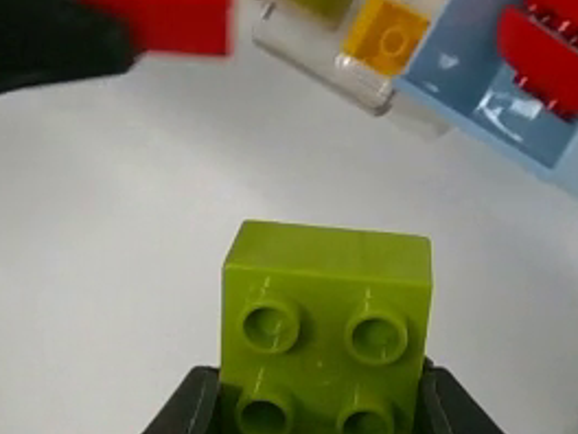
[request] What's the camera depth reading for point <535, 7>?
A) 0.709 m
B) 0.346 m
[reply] B)
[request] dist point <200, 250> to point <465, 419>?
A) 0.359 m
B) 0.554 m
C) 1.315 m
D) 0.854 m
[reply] A)
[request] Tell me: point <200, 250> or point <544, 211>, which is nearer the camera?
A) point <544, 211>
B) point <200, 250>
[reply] A)
